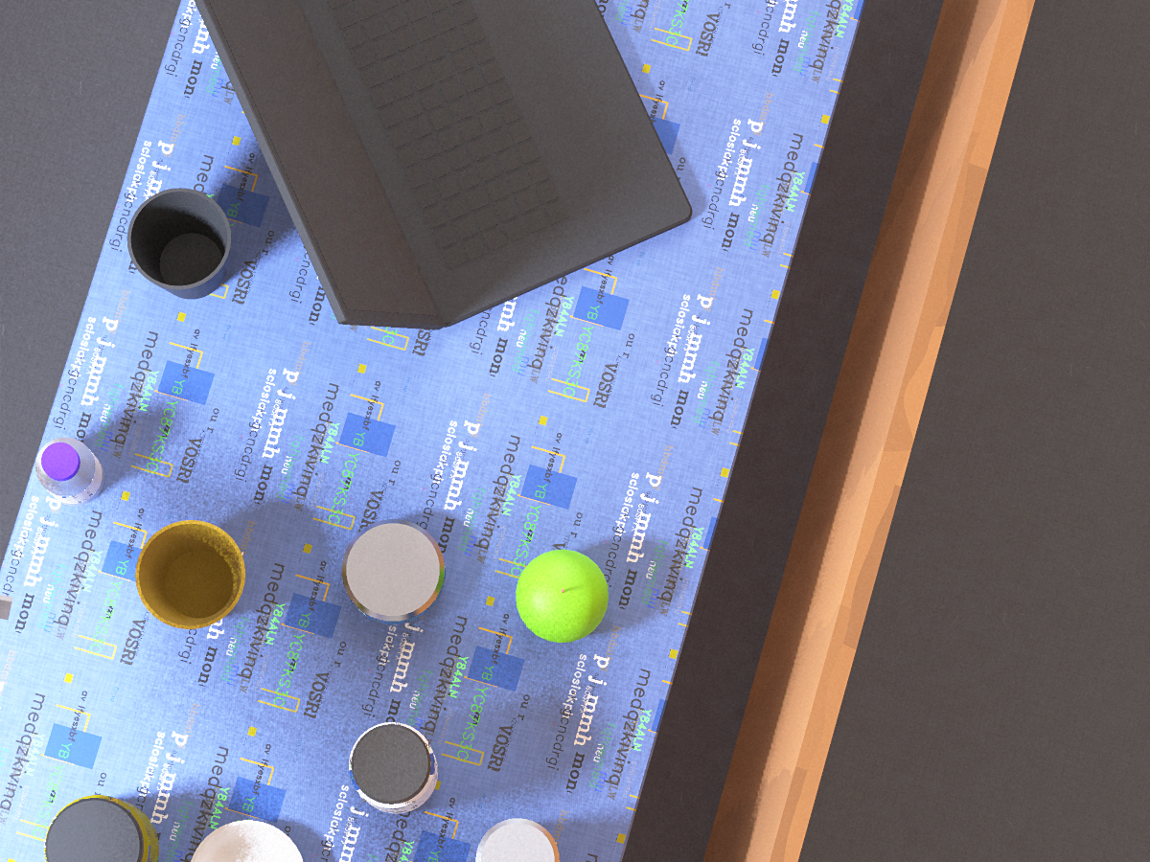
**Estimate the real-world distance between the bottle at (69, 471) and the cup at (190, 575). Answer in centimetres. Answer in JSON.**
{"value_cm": 15}

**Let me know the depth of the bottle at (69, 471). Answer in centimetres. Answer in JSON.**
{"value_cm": 271}

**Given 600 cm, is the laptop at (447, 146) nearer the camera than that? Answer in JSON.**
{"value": true}

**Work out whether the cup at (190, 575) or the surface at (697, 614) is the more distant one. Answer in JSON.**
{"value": "surface at (697, 614)"}

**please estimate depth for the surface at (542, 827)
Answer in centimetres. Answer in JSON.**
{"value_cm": 266}

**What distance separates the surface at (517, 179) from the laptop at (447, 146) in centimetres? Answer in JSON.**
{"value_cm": 7}

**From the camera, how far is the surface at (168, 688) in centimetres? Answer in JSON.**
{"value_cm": 279}

